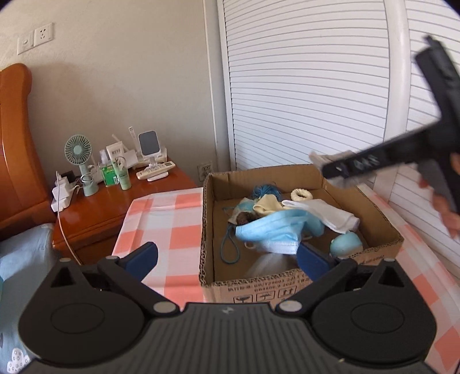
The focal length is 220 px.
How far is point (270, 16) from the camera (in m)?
0.53
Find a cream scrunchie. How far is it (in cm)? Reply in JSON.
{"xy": [301, 195], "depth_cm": 41.0}
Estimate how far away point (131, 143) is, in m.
0.86
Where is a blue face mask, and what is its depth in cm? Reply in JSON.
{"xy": [270, 230], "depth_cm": 25.0}
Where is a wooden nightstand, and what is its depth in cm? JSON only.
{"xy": [114, 210], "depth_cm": 55.7}
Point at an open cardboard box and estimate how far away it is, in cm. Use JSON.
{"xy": [382, 219], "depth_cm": 24.7}
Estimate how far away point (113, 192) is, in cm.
64.5
